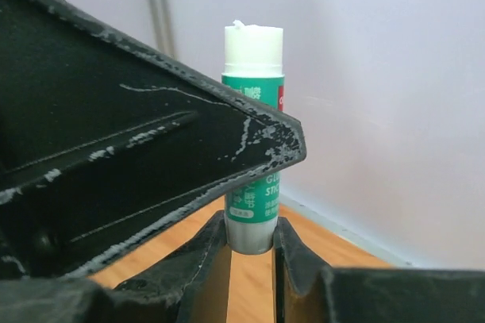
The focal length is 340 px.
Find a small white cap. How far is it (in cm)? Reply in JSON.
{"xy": [253, 42], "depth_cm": 9.8}
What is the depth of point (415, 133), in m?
0.475
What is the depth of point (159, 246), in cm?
61.9
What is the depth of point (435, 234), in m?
0.547
